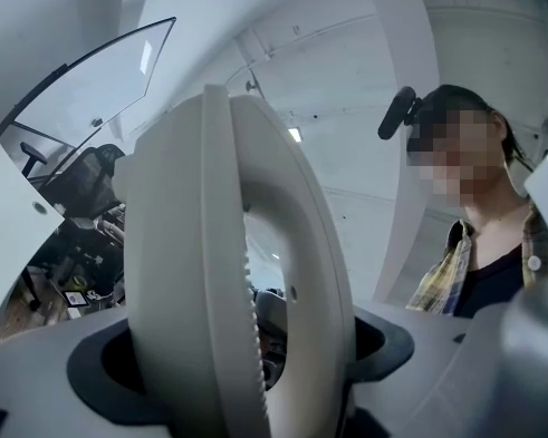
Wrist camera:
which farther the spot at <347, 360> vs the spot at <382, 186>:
The spot at <382, 186>.
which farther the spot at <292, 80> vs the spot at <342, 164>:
The spot at <342, 164>.
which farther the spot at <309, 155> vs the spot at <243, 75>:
The spot at <309, 155>.
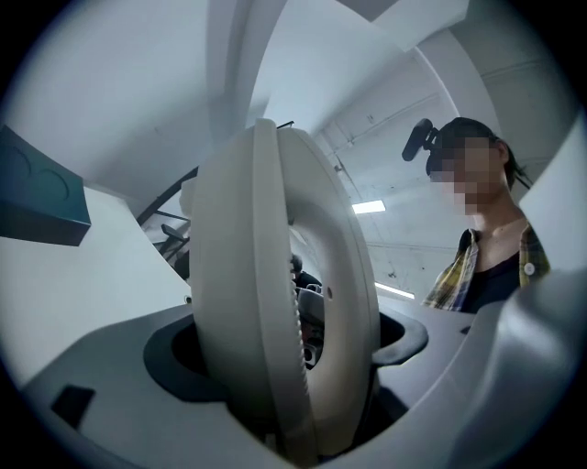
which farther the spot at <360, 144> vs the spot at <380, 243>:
The spot at <380, 243>.
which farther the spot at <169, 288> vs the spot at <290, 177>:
The spot at <169, 288>.
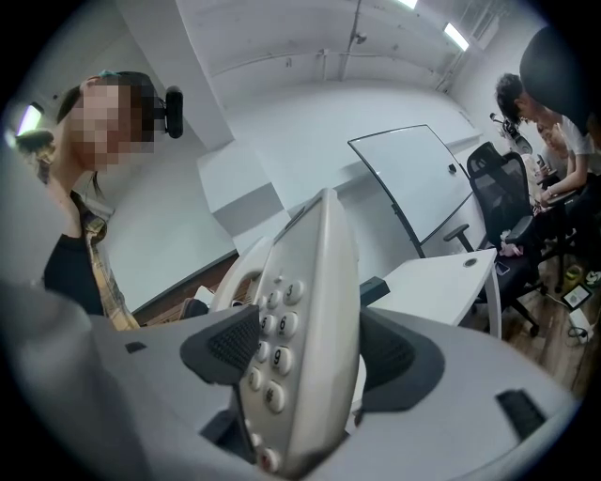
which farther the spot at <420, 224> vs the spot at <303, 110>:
The spot at <303, 110>.
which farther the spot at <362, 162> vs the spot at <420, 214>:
The spot at <362, 162>.
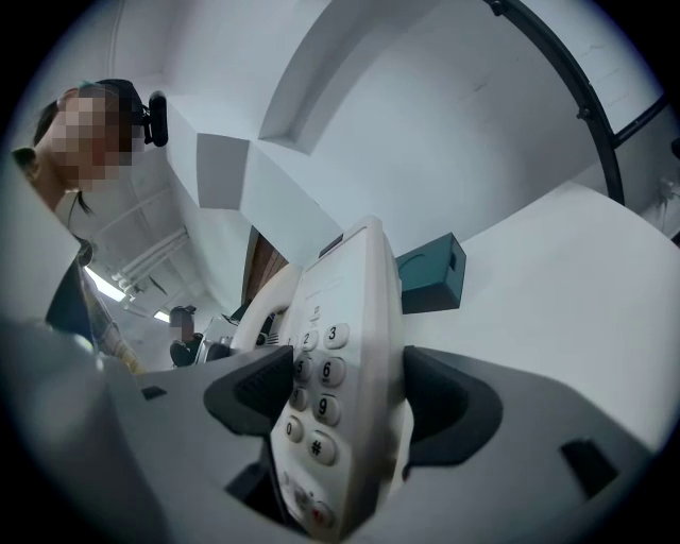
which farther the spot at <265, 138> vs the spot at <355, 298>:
The spot at <265, 138>.
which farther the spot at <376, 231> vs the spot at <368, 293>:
The spot at <376, 231>.
